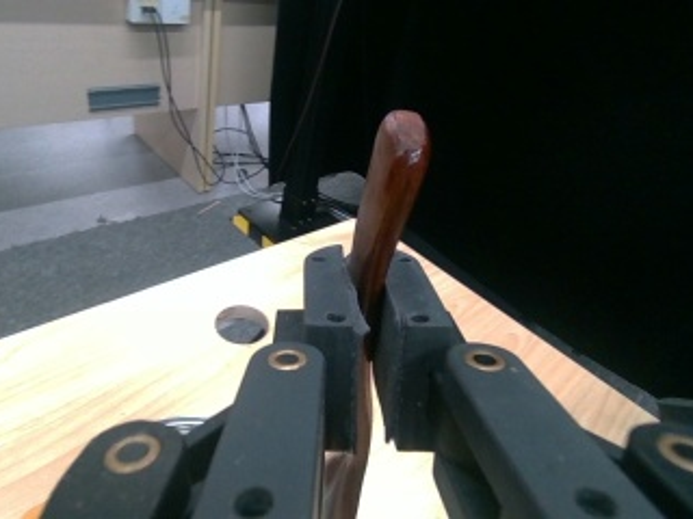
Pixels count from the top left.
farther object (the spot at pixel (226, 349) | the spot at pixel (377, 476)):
The spot at pixel (226, 349)
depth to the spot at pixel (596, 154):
1.12 m
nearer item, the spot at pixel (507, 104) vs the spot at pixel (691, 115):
The spot at pixel (691, 115)
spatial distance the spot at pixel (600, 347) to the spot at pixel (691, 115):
0.57 m
